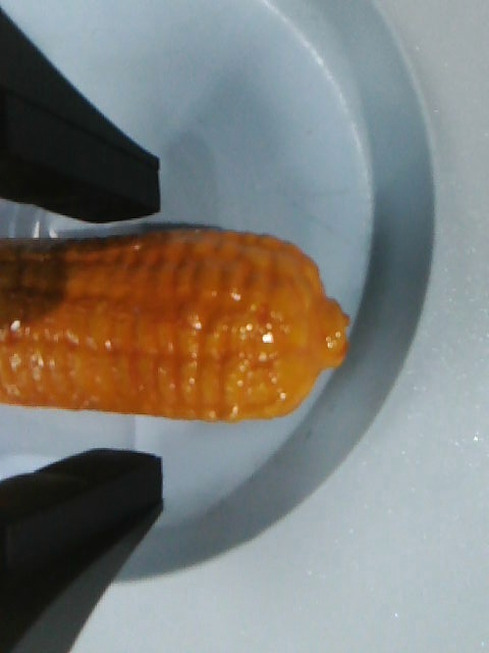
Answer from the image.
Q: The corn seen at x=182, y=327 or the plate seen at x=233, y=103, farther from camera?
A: The plate.
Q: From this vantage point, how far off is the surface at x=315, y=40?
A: 131 mm.
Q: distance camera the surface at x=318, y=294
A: 111 mm.
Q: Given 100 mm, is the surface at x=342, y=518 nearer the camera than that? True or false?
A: False.
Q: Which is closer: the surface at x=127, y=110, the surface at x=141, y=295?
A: The surface at x=141, y=295.
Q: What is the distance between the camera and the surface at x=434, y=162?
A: 120 mm.
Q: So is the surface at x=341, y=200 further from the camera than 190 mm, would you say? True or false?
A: False.
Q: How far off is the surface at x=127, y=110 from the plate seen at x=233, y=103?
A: 29 mm.
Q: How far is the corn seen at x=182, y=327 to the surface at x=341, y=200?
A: 58 mm.
